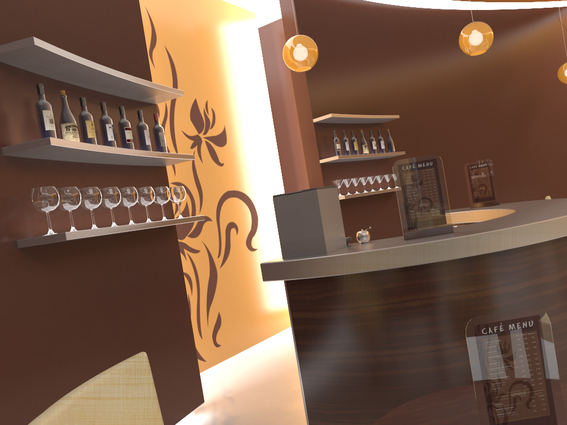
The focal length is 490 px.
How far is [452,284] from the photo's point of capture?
2.33 meters

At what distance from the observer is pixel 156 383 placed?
3.06 metres

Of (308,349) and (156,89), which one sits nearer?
(308,349)

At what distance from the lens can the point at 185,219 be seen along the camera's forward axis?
318 centimetres

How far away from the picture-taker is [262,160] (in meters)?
5.73

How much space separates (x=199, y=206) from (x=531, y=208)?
2904 millimetres

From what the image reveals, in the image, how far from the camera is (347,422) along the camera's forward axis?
2.44 meters

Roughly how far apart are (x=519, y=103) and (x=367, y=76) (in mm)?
2788

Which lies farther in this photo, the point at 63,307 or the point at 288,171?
the point at 288,171

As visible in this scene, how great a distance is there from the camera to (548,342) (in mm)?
1205

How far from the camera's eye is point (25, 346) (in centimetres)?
215

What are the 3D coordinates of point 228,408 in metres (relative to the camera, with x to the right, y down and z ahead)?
(-0.39, 1.42, 3.56)

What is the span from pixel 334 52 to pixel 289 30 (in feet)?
2.10

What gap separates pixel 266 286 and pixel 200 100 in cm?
213

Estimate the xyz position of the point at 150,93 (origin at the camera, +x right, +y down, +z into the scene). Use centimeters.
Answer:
(-86, -77, 318)

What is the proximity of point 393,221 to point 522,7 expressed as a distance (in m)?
4.31

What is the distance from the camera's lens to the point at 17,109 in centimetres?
233

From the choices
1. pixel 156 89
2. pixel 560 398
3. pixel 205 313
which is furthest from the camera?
pixel 205 313

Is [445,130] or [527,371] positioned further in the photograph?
[445,130]

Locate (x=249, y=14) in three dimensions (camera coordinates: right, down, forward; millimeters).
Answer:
(-409, -2384, 5898)

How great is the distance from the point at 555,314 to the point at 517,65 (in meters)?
6.01

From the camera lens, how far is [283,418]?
323cm

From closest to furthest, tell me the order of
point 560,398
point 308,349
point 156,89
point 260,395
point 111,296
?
point 560,398 < point 308,349 < point 111,296 < point 156,89 < point 260,395
